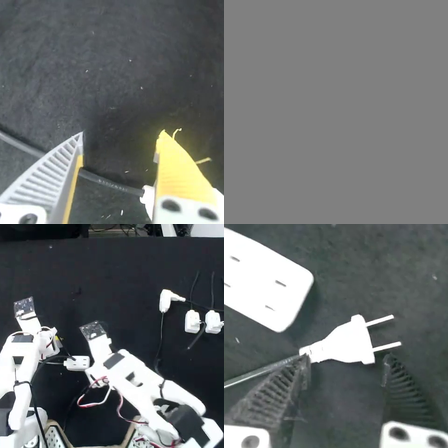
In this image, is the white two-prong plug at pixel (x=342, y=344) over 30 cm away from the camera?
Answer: Nope.
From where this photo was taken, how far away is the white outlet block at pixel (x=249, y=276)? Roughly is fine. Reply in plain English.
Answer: Close to 10 cm.
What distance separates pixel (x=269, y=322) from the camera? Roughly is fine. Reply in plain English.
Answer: It's 11 cm away.
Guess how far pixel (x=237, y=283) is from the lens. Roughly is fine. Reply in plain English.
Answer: Depth: 10 cm.
